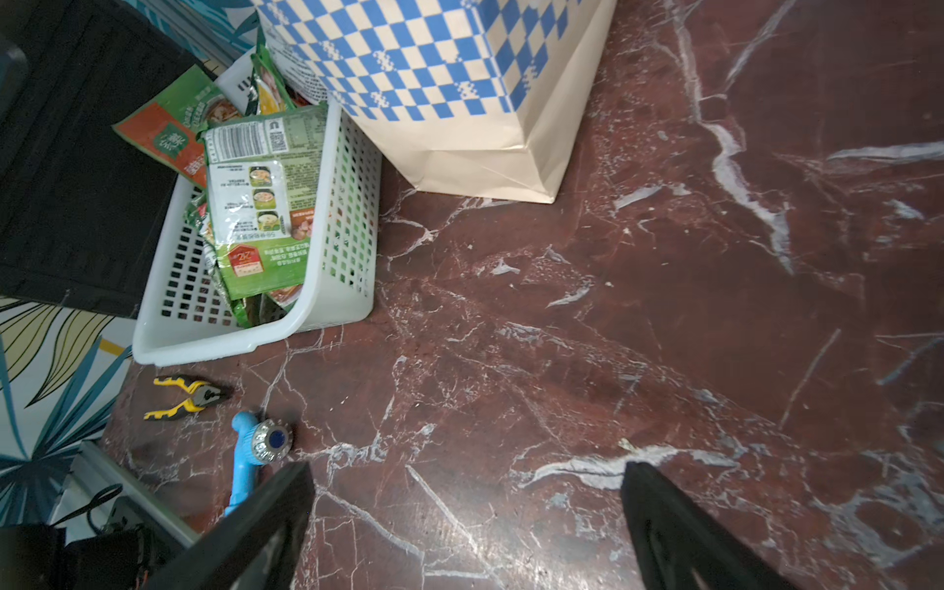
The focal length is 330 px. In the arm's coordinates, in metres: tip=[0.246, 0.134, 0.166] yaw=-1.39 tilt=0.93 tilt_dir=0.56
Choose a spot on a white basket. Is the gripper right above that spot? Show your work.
White basket: pixel (348, 231)
Spot straight below the gripper: (568, 451)
Error right in the picture ≈ -0.164 m
Error up in the picture ≈ 0.167 m
Picture right, in the arm's axes = (cos(yaw), sin(yaw)) = (cos(-1.39), sin(-1.39)) = (0.180, -0.984)
Picture up, in the arm's axes = (-sin(yaw), cos(yaw)) = (0.984, 0.180)
Move = error right × picture right + error up × picture up = -0.164 × (0.180, -0.984) + 0.167 × (0.984, 0.180) = (0.135, 0.191) m
New position = tip + move = (0.246, 0.134) + (0.135, 0.191) = (0.381, 0.325) m
Distance to move = √(0.135² + 0.191²) = 0.234 m
Lined up (within 0.02 m)? 0.234 ≥ 0.02, so no
